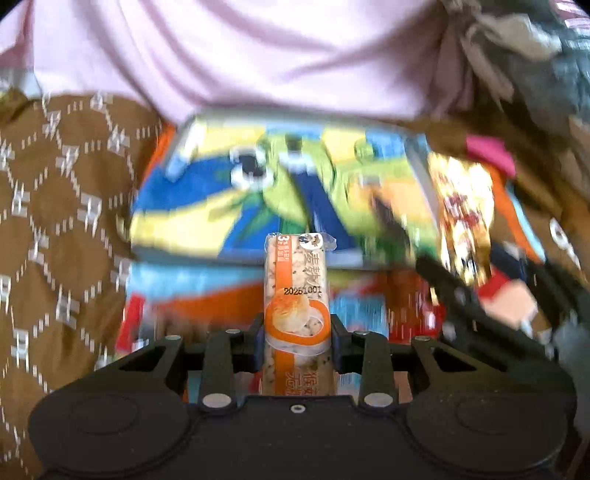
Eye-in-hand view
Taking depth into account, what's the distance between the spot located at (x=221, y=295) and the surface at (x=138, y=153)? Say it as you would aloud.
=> Two hundred one millimetres
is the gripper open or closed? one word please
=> closed
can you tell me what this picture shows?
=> a black gripper has a wrapped snack bar in front of a cartoon-printed tray or box, with a gold packet and brown patterned fabric around it.
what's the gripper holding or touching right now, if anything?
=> it's holding a clear-wrapped bar with an orange label between its black fingers.
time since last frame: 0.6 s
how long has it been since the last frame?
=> 0.6 seconds
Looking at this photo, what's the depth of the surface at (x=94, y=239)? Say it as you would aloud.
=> Two hundred nineteen millimetres
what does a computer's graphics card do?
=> it processes and renders the images that get shown on the screen.
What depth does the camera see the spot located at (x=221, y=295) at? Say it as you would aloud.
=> Two hundred fifty-six millimetres
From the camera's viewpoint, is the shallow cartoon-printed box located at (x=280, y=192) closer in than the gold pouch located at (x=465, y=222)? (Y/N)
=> N
